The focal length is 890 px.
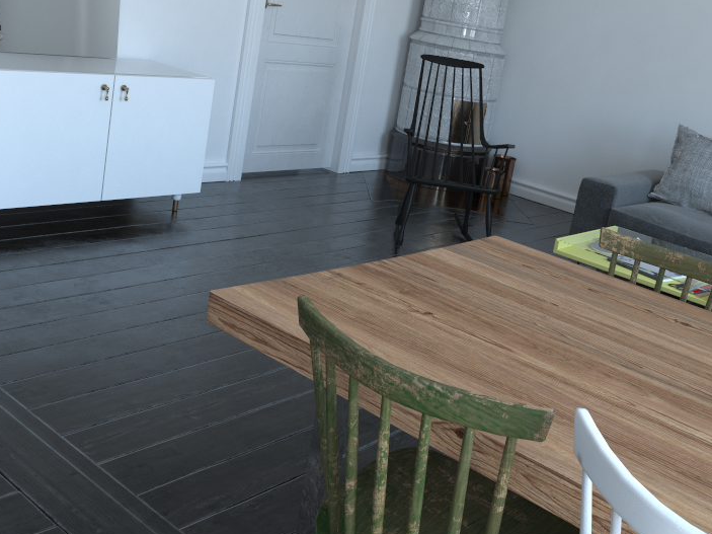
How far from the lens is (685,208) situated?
16.8ft

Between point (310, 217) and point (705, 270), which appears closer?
point (705, 270)

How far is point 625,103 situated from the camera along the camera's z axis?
600cm

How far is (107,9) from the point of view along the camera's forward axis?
4588 mm

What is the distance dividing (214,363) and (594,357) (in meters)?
1.69

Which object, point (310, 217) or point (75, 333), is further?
point (310, 217)

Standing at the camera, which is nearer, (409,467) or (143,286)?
(409,467)

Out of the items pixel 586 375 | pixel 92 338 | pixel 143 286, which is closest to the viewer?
pixel 586 375

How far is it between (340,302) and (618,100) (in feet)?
15.7

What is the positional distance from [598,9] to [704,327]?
4575 millimetres

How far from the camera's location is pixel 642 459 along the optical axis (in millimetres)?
1343

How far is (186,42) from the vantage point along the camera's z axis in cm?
506

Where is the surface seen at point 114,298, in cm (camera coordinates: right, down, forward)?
(-93, 12, 352)

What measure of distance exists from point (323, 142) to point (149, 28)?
1.76 meters

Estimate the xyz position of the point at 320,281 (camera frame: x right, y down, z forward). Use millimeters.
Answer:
(-73, 28, 1880)

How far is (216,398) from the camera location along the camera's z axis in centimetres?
287

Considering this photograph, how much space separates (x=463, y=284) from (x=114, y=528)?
39.1 inches

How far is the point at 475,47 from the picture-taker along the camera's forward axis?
612cm

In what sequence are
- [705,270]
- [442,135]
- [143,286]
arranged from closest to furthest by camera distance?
[705,270]
[143,286]
[442,135]

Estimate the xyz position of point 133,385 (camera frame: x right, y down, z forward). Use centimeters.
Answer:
(-69, 36, 287)

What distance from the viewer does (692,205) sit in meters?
5.10

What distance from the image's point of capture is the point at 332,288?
1850 millimetres

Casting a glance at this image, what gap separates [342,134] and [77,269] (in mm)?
2925
